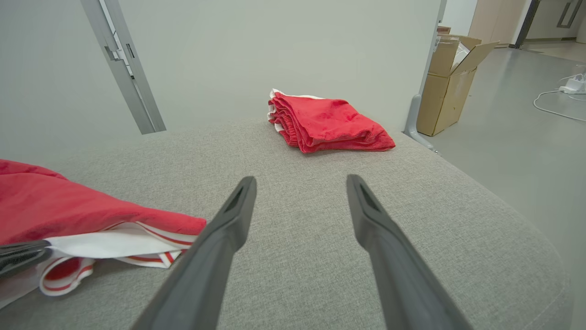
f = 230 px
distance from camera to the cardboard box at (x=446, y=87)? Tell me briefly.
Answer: Somewhere near 97.8 centimeters.
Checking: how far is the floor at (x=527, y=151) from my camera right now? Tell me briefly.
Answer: The depth is 106.0 centimeters.
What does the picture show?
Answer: A gripper's two dark fingers reach over a grey surface with a folded red cloth at the back and another red and white cloth at the left, while a cardboard box stands on the floor beyond.
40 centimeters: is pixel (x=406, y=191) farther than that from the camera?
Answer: No.
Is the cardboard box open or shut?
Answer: Open
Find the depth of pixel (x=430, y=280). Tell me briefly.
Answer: Maybe 6.1 centimeters.
